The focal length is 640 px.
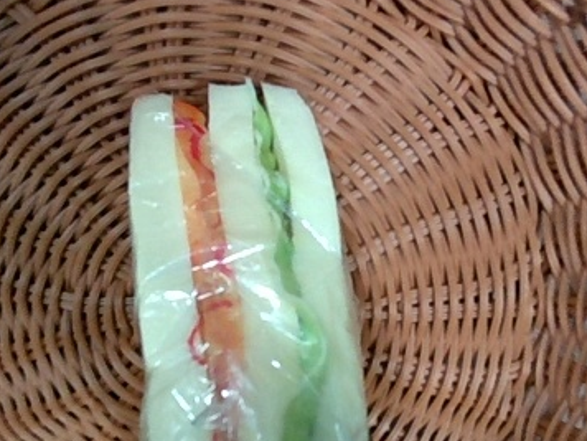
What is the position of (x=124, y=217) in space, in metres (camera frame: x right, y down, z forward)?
(-0.052, -0.001, 0.206)

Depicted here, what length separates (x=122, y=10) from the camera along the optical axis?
7.65 inches

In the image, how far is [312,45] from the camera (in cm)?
19.2

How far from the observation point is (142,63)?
0.20m

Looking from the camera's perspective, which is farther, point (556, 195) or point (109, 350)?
point (109, 350)

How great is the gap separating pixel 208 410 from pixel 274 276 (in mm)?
31

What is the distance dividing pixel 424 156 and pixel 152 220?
3.41 inches

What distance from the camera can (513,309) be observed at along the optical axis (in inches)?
7.84

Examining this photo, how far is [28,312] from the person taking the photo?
208 mm

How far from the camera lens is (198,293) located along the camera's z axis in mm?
142

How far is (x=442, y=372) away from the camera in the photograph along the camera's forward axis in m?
0.20

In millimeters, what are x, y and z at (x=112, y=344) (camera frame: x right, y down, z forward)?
(-57, 39, 210)

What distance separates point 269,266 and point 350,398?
0.112 ft

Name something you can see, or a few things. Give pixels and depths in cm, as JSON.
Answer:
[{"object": "sandwich", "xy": [248, 362], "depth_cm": 13.6}, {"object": "reddish-brown wicker basket", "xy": [531, 230], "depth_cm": 19.5}]

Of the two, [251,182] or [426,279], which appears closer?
[251,182]

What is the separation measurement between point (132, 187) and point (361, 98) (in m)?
0.08

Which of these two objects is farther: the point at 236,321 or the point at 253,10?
the point at 253,10

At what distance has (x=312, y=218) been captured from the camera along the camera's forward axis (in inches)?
6.07
